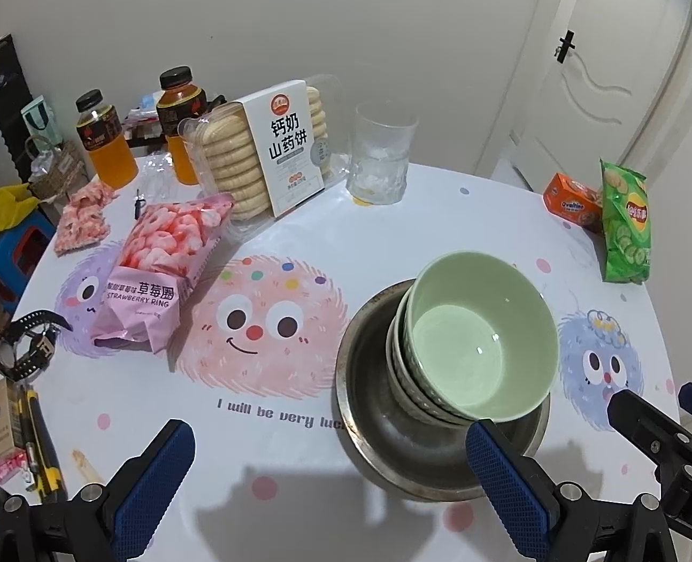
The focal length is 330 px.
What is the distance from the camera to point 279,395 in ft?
0.884

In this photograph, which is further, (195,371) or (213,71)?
(213,71)

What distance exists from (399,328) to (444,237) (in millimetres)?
225

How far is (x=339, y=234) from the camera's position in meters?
0.382

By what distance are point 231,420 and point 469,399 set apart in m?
0.196

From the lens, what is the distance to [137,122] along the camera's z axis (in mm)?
729

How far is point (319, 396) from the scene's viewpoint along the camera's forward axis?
0.895ft

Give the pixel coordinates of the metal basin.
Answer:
(377, 433)

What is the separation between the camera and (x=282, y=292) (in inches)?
13.01

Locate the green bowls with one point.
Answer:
(476, 340)

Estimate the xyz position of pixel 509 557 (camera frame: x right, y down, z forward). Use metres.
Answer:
(0.157, 0.243, 0.192)

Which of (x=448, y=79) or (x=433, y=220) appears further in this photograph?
(x=448, y=79)

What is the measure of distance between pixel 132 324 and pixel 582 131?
189.2cm

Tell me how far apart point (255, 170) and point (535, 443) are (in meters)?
0.374

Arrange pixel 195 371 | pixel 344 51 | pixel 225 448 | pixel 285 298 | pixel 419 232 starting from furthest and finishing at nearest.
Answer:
pixel 344 51 → pixel 419 232 → pixel 285 298 → pixel 195 371 → pixel 225 448

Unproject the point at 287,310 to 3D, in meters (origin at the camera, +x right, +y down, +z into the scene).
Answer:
(-0.057, 0.028, 0.319)

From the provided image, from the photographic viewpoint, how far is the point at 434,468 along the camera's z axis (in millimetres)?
233

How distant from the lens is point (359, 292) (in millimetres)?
338

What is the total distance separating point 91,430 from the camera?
0.735 feet
